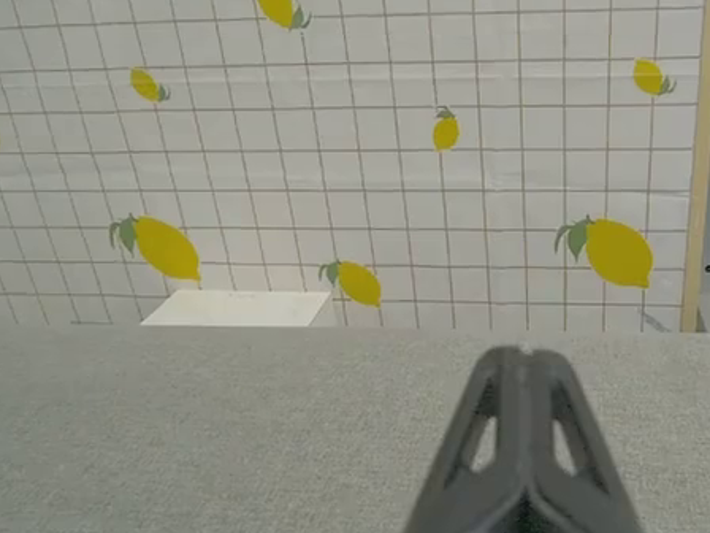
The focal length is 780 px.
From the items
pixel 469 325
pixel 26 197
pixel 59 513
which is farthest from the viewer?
pixel 26 197

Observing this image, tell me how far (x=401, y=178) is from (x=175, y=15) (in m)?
0.319

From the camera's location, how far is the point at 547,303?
0.979 metres

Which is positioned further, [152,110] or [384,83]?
[152,110]

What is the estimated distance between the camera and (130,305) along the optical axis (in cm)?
116.9

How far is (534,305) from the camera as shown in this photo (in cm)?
98.6

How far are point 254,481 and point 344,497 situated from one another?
0.142 feet

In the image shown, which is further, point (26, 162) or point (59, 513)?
point (26, 162)

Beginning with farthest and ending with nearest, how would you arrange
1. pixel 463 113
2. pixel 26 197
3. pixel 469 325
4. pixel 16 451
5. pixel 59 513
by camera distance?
1. pixel 26 197
2. pixel 469 325
3. pixel 463 113
4. pixel 16 451
5. pixel 59 513

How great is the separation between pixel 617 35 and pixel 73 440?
0.681 metres

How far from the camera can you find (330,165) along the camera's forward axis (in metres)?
0.990

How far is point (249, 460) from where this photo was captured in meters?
0.370

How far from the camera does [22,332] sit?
0.555 metres

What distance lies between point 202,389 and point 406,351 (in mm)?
113

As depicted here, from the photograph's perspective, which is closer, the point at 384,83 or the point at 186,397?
the point at 186,397

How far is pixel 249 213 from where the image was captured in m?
1.049

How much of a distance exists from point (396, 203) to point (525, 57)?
0.238 m

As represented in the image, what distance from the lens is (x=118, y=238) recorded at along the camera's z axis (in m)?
1.125

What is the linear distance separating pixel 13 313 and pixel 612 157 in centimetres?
88.3

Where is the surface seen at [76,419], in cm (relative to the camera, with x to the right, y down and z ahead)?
(-13.9, 7.9, 42.7)

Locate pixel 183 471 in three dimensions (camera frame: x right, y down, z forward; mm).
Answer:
(-75, 93, 368)

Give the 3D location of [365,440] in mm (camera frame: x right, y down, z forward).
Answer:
(6, 82, 372)

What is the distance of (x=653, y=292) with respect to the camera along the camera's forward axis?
0.930 metres
